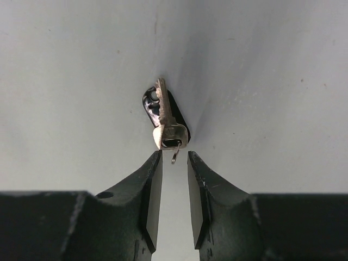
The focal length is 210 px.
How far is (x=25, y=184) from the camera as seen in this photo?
20.2 cm

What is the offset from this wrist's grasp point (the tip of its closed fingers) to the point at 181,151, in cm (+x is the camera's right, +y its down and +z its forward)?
(0.6, -0.1, 2.1)

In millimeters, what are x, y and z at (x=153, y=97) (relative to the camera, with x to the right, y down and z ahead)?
(-16, -24, 150)

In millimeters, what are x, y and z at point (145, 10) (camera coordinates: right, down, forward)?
(-19, -75, 132)

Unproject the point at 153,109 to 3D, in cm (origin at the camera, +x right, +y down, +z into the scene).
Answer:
(-1.6, -1.6, 15.1)

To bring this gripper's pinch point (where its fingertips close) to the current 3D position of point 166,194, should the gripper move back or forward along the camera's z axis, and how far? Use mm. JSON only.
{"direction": "forward", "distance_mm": 41}

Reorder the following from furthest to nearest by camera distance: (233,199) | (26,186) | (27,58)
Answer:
(26,186), (27,58), (233,199)

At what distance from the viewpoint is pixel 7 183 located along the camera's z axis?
0.203 meters

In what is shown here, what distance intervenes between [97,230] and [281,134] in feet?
0.490

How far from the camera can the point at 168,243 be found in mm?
217

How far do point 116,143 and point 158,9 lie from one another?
103 mm

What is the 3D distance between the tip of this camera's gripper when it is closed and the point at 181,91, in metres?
0.046

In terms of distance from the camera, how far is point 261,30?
12.9cm

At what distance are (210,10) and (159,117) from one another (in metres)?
0.075

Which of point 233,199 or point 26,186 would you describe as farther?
point 26,186

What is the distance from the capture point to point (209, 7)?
0.127 metres

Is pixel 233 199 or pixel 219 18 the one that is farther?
pixel 219 18

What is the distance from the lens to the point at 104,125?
0.167 m

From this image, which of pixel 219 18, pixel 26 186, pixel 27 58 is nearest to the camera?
pixel 219 18

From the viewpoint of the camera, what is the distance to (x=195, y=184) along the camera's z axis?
0.094 m

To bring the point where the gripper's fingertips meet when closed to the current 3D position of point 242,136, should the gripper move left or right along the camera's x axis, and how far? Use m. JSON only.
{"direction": "right", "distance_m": 0.051}

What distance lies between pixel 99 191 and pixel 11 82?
113 mm

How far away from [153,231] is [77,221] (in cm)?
6.8

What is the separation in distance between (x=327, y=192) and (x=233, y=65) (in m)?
0.130

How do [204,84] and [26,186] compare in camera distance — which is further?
[26,186]

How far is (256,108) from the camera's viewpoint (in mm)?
149

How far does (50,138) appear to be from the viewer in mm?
177
